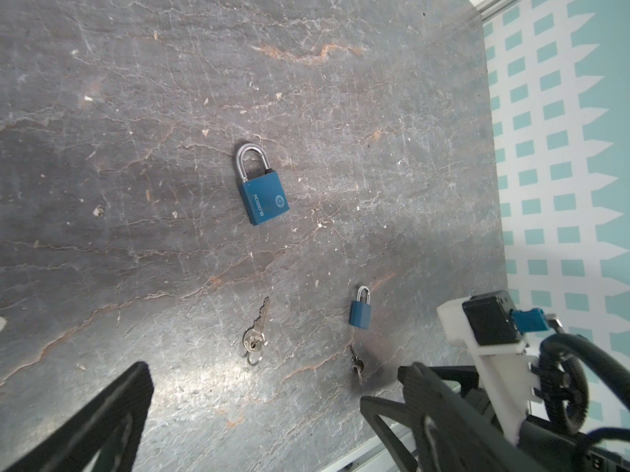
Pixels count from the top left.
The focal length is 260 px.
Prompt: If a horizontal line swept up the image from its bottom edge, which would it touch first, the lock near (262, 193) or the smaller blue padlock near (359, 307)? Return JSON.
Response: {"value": "the smaller blue padlock"}

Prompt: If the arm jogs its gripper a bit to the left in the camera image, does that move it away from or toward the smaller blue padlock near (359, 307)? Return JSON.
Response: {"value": "away from"}

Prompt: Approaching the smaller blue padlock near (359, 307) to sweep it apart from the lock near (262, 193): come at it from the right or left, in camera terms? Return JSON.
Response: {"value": "left"}

